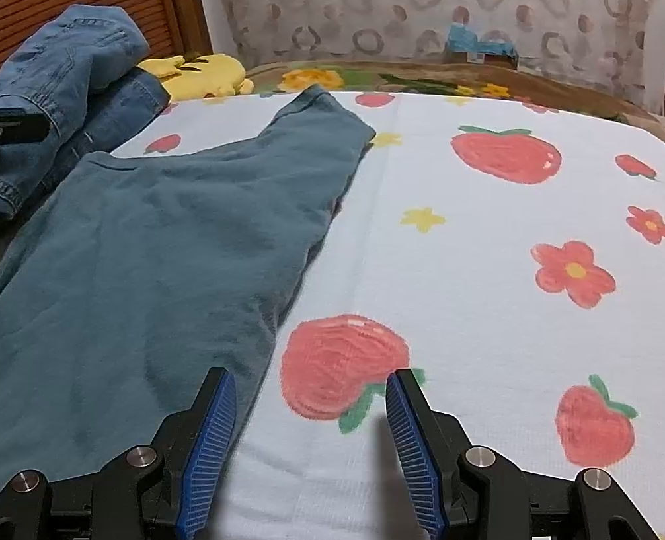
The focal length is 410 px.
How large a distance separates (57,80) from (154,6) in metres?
0.994

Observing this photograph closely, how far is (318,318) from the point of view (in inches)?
6.10

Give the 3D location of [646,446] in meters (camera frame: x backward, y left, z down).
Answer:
(-0.098, -0.104, 0.056)

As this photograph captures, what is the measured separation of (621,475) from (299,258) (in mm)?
144

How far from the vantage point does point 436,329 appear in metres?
0.145

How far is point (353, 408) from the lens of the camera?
0.126 meters

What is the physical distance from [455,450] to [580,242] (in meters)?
0.138

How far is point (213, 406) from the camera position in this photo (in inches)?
3.87

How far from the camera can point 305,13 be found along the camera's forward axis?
175.3 cm

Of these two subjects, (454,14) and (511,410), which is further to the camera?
(454,14)

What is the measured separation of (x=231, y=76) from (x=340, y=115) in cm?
94.9

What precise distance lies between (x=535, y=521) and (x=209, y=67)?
121.2 centimetres

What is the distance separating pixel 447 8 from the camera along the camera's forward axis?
155.0 cm

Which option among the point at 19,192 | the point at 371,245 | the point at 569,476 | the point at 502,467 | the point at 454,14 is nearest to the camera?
the point at 502,467

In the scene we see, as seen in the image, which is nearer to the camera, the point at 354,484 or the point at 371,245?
the point at 354,484

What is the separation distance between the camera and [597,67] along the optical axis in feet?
4.657

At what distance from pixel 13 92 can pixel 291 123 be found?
24.8cm

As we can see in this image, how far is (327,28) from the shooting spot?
178.1 cm

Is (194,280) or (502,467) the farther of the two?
(194,280)

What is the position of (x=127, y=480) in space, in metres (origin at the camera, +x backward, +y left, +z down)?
(-0.067, 0.040, 0.041)

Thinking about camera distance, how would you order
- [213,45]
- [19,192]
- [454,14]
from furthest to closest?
[213,45] > [454,14] > [19,192]

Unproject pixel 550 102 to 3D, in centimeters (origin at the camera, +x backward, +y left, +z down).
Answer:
(-99.9, -62.5, -47.6)

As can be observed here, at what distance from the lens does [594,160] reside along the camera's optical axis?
232 millimetres
